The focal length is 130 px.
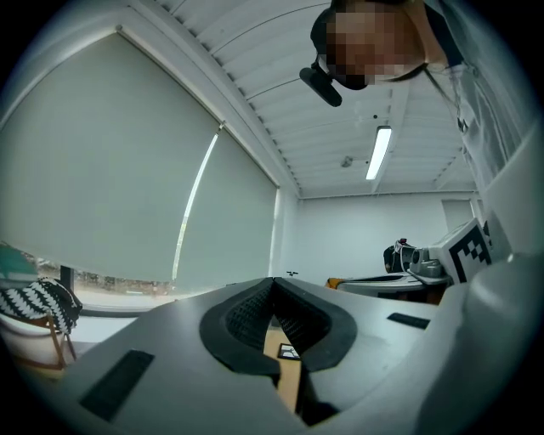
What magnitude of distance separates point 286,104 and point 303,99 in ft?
0.729

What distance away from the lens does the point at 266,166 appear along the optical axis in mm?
2229

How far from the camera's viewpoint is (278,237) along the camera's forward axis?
101.67 inches

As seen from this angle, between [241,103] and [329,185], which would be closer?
[241,103]

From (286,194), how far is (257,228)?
1174 millimetres

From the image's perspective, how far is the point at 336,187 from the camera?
3.258 metres

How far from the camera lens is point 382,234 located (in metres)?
2.612

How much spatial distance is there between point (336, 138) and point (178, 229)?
2506mm

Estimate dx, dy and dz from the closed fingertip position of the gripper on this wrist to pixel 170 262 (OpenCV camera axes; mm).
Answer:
(-864, 351, 774)

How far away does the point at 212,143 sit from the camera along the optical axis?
1.308 metres

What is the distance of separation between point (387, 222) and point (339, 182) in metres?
1.639

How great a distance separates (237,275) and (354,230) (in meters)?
2.922

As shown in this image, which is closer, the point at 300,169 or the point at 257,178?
the point at 257,178

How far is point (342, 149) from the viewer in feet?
6.561

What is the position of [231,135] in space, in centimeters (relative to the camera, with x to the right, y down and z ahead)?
(-56.0, -112.1, 158.5)

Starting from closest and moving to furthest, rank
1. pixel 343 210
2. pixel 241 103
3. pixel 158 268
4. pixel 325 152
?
pixel 158 268
pixel 241 103
pixel 325 152
pixel 343 210

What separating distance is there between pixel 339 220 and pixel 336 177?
111.9cm

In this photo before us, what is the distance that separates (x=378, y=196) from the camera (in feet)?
9.522

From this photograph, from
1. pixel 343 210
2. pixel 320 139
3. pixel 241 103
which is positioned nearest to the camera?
pixel 241 103

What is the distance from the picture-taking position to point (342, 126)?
5.134 ft

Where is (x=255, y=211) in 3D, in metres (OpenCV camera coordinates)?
(-0.266, -0.056, 2.077)

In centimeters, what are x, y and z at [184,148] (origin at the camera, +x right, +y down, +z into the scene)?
(-84.3, -64.8, 101.1)

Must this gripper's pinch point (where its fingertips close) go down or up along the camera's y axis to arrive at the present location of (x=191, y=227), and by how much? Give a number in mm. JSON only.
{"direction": "down", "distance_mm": 60}

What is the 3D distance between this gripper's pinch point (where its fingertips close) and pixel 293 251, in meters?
3.238

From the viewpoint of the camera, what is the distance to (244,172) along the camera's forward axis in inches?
72.86

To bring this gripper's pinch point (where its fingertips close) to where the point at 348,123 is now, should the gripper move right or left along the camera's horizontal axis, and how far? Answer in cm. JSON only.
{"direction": "right", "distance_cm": 112.8}

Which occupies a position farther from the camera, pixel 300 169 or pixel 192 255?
pixel 300 169
